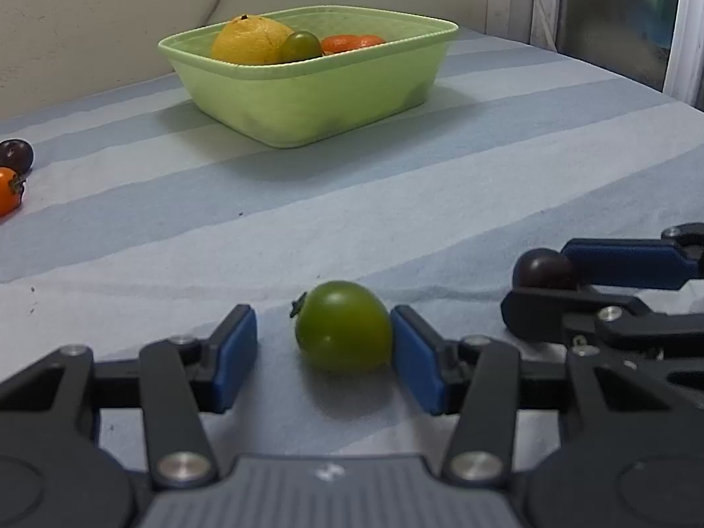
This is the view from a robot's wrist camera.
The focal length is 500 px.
Q1. Looking from the camera, where would a wedge on the green tomato @ (343, 326) stop it from drifting sideways into the dark fruit @ (13, 153), left or right?
A1. left

Q2. If the robot finishes with the dark fruit @ (13, 153) and moves on to the green tomato @ (343, 326), is its sideways motion in the image to the left or right?
A2. right

